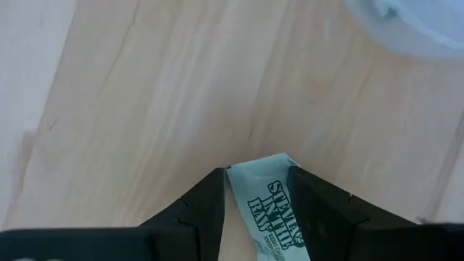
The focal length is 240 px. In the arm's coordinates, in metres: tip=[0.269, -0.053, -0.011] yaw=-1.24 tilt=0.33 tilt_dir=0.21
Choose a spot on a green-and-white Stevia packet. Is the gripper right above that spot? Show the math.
Green-and-white Stevia packet: pixel (257, 176)
Where the gripper would land: (255, 174)
Error right in the image ≈ 0.001 m
Error up in the image ≈ 0.000 m
Image right, in the arm's axes = (cos(yaw), sin(yaw)) = (cos(-1.24), sin(-1.24)) = (0.325, -0.946)
Image up, in the arm's axes = (-sin(yaw), cos(yaw)) = (0.946, 0.325)
Move = error right × image right + error up × image up = 0.001 × (0.325, -0.946) + 0.000 × (0.946, 0.325) = (0.000, -0.001) m
New position = tip + move = (0.269, -0.053) + (0.000, -0.001) = (0.269, -0.054) m
Distance to move = √(0.000² + (-0.001)²) = 0.001 m
Lined up (within 0.02 m)? 0.001 < 0.02, so yes
